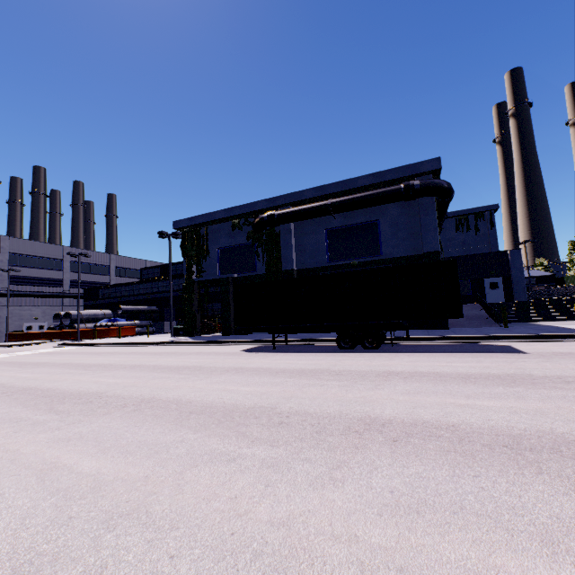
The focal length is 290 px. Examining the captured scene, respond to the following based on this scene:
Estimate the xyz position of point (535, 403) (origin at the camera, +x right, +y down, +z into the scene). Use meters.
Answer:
(4.28, 2.01, 4.96)

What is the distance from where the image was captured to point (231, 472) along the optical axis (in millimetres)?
3336

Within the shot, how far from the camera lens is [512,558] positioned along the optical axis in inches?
79.0

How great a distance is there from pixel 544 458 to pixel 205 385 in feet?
22.3

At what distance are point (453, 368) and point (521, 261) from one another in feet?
88.5

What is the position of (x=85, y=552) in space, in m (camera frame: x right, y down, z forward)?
(-1.59, 2.10, 2.27)

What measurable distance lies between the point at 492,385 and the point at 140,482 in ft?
22.1

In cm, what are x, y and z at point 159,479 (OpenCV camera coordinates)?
(-146, 218, 327)

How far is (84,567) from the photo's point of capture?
214cm

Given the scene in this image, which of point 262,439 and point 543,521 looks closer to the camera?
point 543,521

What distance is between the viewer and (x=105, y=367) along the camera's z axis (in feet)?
39.1

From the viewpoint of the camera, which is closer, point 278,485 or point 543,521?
point 543,521

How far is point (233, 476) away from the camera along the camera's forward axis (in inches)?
128

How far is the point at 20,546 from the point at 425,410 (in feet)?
17.3

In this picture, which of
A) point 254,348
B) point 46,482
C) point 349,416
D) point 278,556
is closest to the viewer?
point 278,556

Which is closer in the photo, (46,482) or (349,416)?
(46,482)

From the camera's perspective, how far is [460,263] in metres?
29.9

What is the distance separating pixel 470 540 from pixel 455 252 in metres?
49.4

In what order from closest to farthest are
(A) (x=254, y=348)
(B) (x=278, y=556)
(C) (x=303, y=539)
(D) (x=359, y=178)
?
(B) (x=278, y=556), (C) (x=303, y=539), (A) (x=254, y=348), (D) (x=359, y=178)

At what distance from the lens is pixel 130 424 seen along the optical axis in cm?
509

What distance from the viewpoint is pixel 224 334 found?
24.3 metres

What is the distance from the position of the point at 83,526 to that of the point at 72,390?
698 centimetres

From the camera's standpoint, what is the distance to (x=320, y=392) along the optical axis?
254 inches
